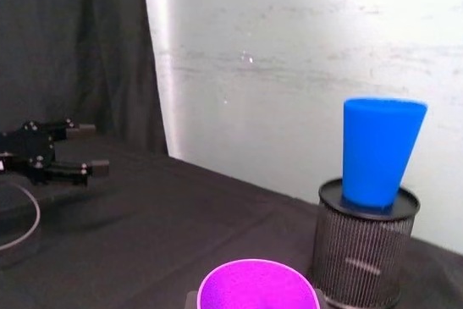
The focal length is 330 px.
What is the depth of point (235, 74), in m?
0.88
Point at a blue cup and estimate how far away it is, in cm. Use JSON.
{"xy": [382, 127], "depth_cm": 24.3}
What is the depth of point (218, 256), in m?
0.37
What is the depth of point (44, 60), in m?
0.77
